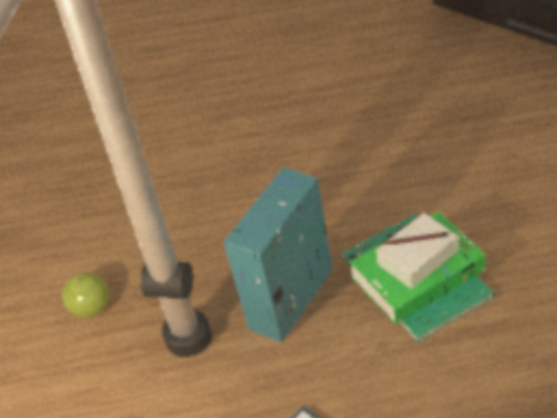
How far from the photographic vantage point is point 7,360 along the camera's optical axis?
5.068ft

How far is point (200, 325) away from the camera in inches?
58.69

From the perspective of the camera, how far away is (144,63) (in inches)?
78.83

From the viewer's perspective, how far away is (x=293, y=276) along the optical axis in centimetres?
145.7

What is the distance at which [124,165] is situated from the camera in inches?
49.31

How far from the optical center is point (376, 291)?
1.48m

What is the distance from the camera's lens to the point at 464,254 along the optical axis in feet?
4.90

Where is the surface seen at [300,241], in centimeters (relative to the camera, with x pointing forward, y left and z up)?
(144.3, -3.1, -4.6)

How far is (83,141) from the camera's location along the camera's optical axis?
186.7 cm

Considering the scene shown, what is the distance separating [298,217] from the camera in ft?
4.64

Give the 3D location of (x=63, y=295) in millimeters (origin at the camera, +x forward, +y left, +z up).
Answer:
(1552, 317, -131)
